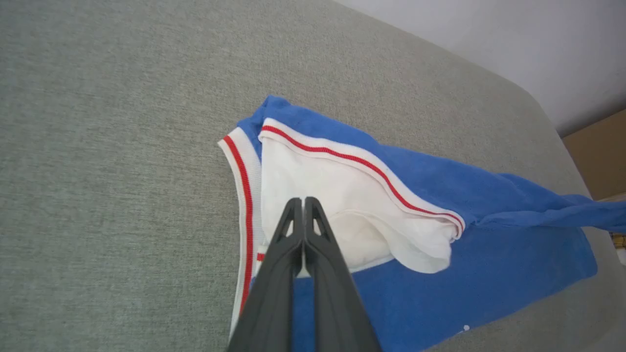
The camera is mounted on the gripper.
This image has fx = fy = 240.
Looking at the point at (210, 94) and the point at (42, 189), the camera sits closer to the point at (42, 189).
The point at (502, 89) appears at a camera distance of 428 millimetres.
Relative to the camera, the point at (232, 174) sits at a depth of 167 millimetres.
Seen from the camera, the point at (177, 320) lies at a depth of 129 millimetres.
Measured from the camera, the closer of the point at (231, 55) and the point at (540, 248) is the point at (231, 55).
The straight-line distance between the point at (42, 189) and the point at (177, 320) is 104 millimetres.
